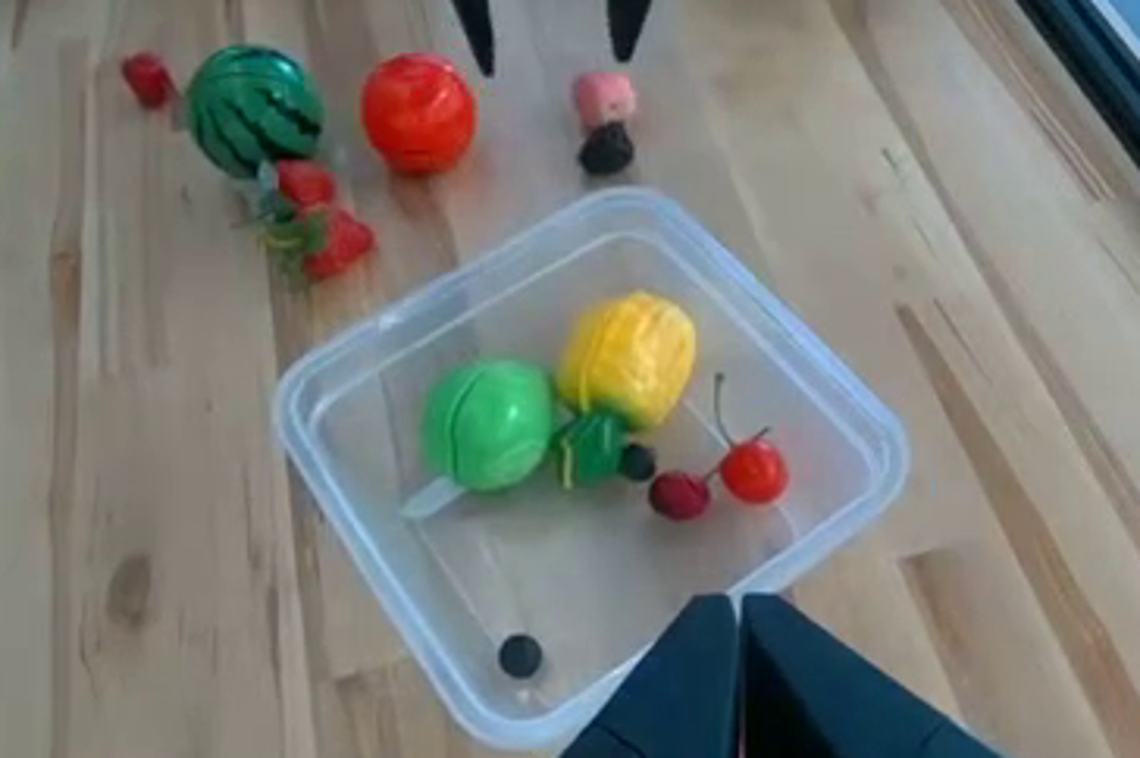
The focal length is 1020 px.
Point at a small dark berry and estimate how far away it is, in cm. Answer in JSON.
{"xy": [521, 653], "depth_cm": 36.5}
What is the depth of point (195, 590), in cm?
39.4
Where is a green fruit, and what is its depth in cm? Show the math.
Location: (487, 418)
Edge pixels: (488, 361), (488, 490)
Size in pixels = 490 - 361 = 129 px
Actual size ≈ 4.9 cm
Depth = focal length · actual size / size in pixels = 1020 · 4.9 / 129 = 38.7 cm
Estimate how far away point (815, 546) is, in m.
0.387
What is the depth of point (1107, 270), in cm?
44.8
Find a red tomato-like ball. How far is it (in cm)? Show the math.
Location: (418, 104)
Edge pixels: (418, 54), (418, 170)
Size in pixels = 170 - 54 = 116 px
Actual size ≈ 5.3 cm
Depth = focal length · actual size / size in pixels = 1020 · 5.3 / 116 = 46.6 cm
